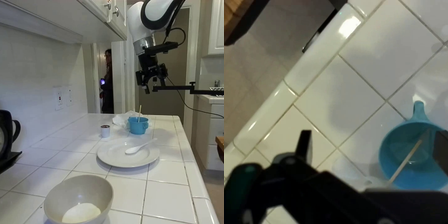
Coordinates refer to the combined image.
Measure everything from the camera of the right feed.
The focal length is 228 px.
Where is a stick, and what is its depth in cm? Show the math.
Position in the image: (405, 162)
Edges: (387, 185), (421, 140)
Size in the image = √((421 − 387)² + (185 − 140)²) = 56 px
True size ≈ 8.2 cm
Distance from the camera = focal length × true size / size in the image = 228 × 8.2 / 56 = 33.4 cm
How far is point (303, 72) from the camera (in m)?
0.366
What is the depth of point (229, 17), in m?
0.444
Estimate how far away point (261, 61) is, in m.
1.375
